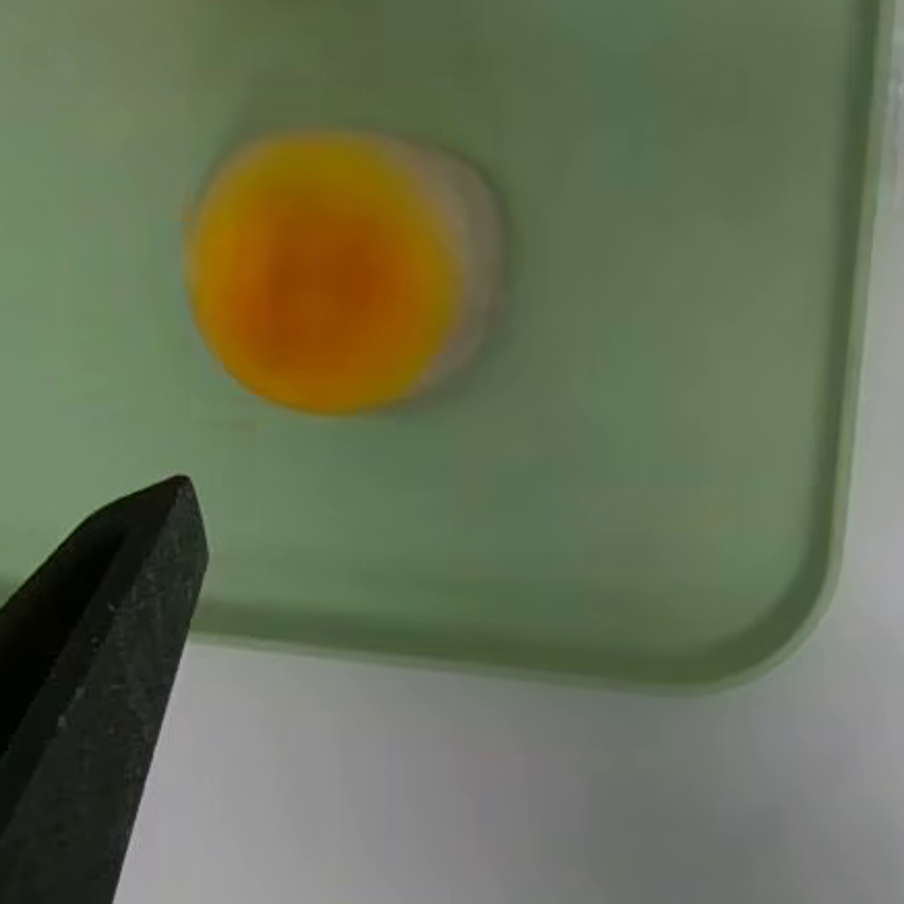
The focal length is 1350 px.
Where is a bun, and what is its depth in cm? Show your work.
Pixel: (338, 269)
Endpoints: (190, 267), (502, 278)
Apparent size = √((502 - 190)² + (278 - 267)²) = 312 px
Real size ≈ 6.3 cm
Depth = focal length × real size / apparent size = 1350 × 6.3 / 312 = 27.3 cm
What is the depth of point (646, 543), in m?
0.296
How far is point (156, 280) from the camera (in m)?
0.301
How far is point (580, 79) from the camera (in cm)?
27.6
